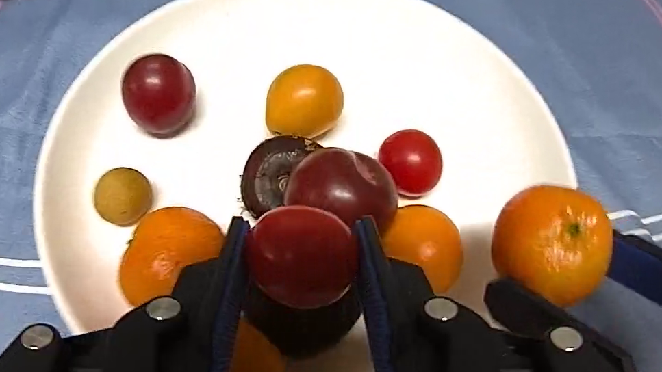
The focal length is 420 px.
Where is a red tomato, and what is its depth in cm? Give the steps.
Pixel: (411, 156)
Opposite edges: (395, 132), (431, 189)
Apparent size = sqrt((431 - 395)^2 + (189 - 132)^2) = 67 px
True size ≈ 3.2 cm
Depth = focal length * true size / apparent size = 420 * 3.2 / 67 = 20.1 cm
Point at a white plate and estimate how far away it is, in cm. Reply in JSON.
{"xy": [407, 63], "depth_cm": 24.8}
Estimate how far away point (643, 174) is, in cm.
22.0
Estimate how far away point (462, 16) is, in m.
0.304
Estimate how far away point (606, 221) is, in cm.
10.5
